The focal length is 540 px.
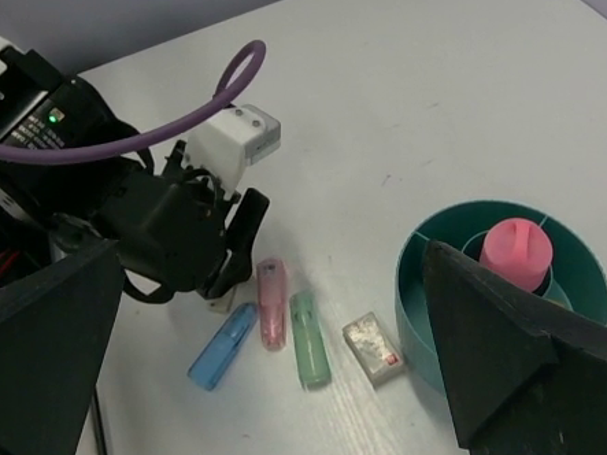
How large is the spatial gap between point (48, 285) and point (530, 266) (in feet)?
0.989

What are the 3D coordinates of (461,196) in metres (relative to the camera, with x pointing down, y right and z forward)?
(-0.032, 0.160, 0.552)

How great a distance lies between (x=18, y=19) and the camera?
2.289 ft

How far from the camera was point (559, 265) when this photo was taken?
431 millimetres

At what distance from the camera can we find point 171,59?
0.728 meters

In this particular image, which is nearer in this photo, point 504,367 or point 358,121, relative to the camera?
point 504,367

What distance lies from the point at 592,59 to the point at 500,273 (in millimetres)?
432

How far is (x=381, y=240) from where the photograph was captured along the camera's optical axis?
21.09 inches

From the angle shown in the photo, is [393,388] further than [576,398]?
Yes

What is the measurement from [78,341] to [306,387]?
1.207 feet

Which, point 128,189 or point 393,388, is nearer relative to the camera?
point 128,189

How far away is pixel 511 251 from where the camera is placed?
0.339 m

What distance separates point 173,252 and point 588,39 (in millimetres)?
601

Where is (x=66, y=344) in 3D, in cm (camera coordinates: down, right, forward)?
(2.4, -5.0, 11.3)

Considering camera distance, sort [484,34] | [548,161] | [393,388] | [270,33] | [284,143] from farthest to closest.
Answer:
1. [270,33]
2. [484,34]
3. [284,143]
4. [548,161]
5. [393,388]

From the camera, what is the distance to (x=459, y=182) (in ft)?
1.840

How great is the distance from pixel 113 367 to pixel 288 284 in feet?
0.584

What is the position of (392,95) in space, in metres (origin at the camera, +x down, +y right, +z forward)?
(-0.160, 0.107, 0.641)

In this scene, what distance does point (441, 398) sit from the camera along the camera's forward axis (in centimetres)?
45.0

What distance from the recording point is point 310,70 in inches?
26.85

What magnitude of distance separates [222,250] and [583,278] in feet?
0.886

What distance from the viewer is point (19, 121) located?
0.288 metres

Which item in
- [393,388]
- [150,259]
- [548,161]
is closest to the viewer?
[150,259]
